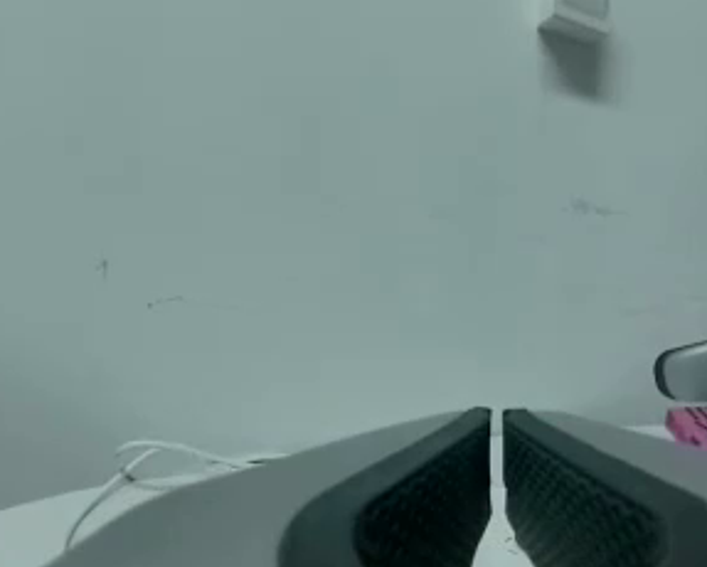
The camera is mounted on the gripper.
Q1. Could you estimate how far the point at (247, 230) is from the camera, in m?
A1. From where the picture was taken, the point at (247, 230) is about 0.397 m away.

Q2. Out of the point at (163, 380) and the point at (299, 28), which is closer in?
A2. Of the point at (163, 380) and the point at (299, 28), nearest the camera position is the point at (299, 28).

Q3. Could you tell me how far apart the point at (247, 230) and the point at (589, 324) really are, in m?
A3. The vector from the point at (247, 230) to the point at (589, 324) has a length of 0.447 m.

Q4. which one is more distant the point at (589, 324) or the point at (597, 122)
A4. Of the point at (589, 324) and the point at (597, 122), the one sitting further away is the point at (589, 324).

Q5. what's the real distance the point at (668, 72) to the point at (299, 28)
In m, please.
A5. The distance separating the point at (668, 72) and the point at (299, 28) is roughly 0.521 m.

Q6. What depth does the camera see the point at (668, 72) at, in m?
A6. The point at (668, 72) lies at roughly 0.356 m from the camera.

